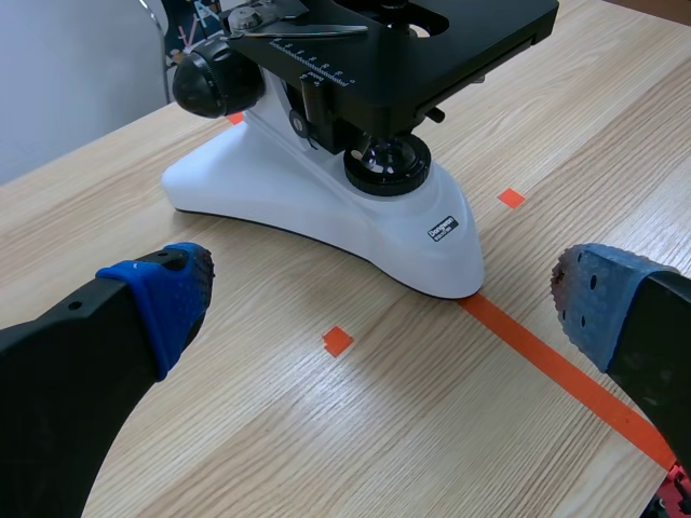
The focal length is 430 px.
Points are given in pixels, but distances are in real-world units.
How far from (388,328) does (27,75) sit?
131.6 centimetres

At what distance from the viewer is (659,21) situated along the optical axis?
57.0cm

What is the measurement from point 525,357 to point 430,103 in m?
0.20

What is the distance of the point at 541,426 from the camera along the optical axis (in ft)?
0.91

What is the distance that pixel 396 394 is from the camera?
296mm

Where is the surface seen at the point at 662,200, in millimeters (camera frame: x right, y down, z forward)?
(286, -61, 384)

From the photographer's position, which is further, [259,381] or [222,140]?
[222,140]

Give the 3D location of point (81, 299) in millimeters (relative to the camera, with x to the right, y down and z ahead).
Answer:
(-49, 6, 77)

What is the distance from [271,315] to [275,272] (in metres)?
0.04

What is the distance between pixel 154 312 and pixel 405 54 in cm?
17.6

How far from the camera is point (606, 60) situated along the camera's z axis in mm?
522

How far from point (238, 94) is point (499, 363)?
27.2cm

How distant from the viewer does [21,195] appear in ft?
1.46

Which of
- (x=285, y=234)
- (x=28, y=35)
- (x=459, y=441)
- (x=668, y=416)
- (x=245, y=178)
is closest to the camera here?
(x=668, y=416)

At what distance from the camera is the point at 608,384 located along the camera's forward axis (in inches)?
11.43

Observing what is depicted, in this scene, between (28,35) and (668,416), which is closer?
(668,416)

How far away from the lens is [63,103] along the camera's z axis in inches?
47.52

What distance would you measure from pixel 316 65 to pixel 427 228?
0.14 meters

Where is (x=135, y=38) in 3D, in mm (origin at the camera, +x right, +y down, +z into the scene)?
(-653, -699, 1283)

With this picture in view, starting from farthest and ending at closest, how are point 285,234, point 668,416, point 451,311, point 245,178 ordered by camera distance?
point 285,234 > point 245,178 > point 451,311 > point 668,416

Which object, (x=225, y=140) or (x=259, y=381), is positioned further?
(x=225, y=140)

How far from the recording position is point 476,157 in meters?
0.43

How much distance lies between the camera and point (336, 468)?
0.27 m
